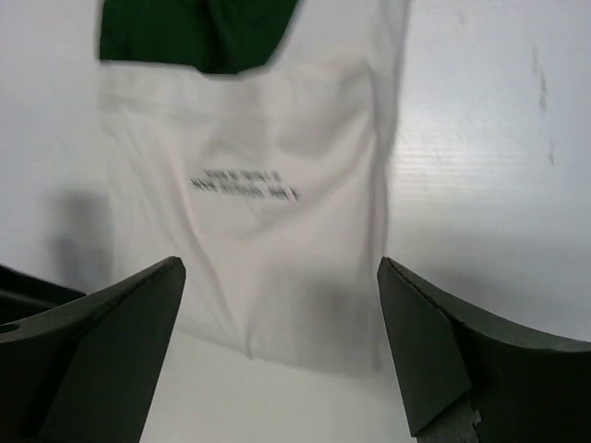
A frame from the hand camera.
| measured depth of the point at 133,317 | 10.4 centimetres. |
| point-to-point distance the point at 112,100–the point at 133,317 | 30.2 centimetres. |
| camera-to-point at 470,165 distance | 22.6 centimetres. |
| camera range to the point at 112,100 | 33.6 centimetres. |
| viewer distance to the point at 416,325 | 10.5 centimetres. |
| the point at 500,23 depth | 21.4 centimetres. |
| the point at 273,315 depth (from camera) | 28.5 centimetres. |
